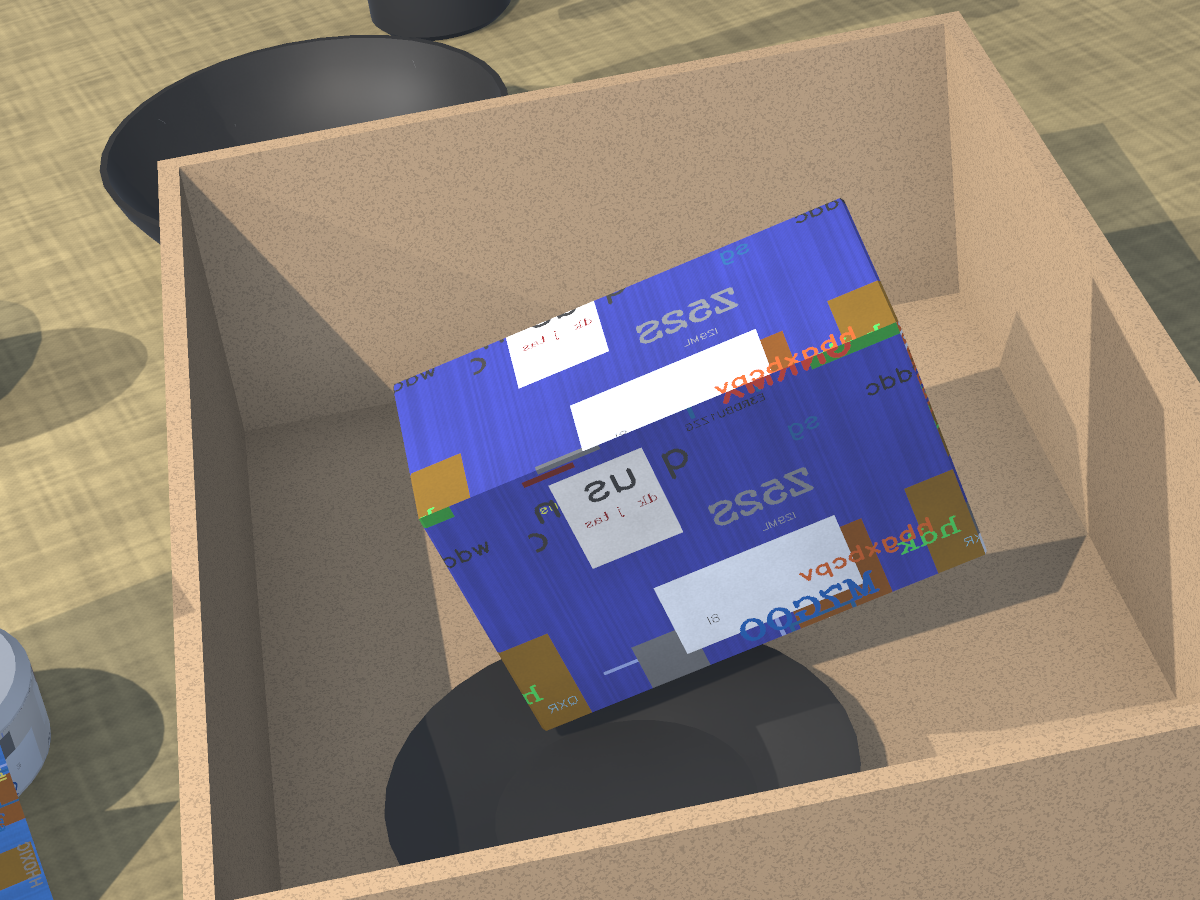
[request] How far is the box at (686, 467) from me, looking through this camera? Answer in cm. Round it.
[reply] 77 cm
[request] Is point (325, 505) located more distant from the camera compared to point (87, 261)? Write 1 for yes and 0 for no.
[reply] 0
[request] How far is point (723, 71) from where the picture was taken? Answer in cm. Round it.
[reply] 96 cm
[request] How far does point (788, 510) lie from the point of view of this shot? Answer in cm. Round it.
[reply] 79 cm
[request] Tell me the distance between the camera and point (519, 268). Answer in cm. Round it.
[reply] 99 cm
[request] Tell me how far into the scene point (770, 458) sits, measured from the camera. Answer in cm. Round it.
[reply] 77 cm
[request] point (741, 155) further than 240 cm from cam
Write 1 for yes and 0 for no.
[reply] 0
[request] I'm wondering how far the box at (686, 467) is from point (788, 510). Answer in cm. Round it.
[reply] 4 cm
